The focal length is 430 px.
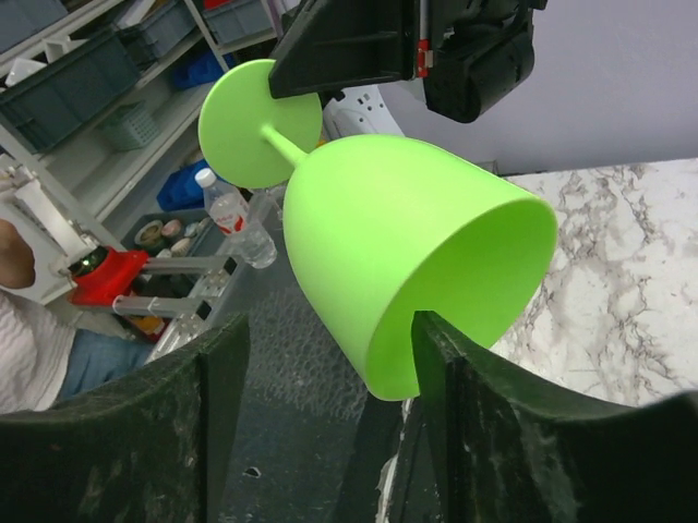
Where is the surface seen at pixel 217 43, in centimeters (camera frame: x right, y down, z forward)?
(-73.0, -120.7, 232.9)

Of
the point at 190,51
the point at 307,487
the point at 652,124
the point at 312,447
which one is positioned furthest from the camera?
the point at 190,51

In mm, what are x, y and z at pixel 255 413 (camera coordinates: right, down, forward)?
(-143, 226, 643)

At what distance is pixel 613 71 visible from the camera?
2.137ft

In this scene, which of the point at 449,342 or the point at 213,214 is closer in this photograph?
the point at 449,342

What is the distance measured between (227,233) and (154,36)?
1.855 metres

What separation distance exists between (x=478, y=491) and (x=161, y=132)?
8.603 feet

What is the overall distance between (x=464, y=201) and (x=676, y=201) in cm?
68.6

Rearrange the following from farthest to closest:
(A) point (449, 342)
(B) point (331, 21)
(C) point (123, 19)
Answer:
1. (C) point (123, 19)
2. (B) point (331, 21)
3. (A) point (449, 342)

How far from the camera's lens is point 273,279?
842mm

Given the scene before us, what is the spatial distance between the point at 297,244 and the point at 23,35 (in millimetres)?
2276

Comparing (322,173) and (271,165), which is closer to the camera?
(322,173)

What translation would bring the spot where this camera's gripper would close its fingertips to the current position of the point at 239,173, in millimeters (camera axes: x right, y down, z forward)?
(-57, -69, 95)

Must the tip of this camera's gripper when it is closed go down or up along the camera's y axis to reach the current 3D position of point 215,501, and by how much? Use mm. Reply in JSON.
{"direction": "down", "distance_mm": 40}

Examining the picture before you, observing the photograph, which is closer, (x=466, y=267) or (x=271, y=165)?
(x=466, y=267)

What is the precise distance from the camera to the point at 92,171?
2287 millimetres

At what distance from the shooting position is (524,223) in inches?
5.48

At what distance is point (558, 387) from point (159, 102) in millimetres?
2972

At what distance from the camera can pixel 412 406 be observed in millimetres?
560

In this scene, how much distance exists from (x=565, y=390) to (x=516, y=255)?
8.3 centimetres

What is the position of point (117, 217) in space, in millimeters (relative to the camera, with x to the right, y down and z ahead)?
(-1360, -268, 2481)

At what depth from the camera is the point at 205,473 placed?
9.6 centimetres

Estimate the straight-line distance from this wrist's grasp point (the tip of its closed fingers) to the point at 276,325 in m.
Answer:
0.623

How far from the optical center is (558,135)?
75.5 cm

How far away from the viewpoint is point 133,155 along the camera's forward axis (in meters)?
2.246

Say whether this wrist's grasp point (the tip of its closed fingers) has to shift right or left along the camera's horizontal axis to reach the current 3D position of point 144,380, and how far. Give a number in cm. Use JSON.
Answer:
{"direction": "left", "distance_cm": 3.5}

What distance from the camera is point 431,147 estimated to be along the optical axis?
0.149 m
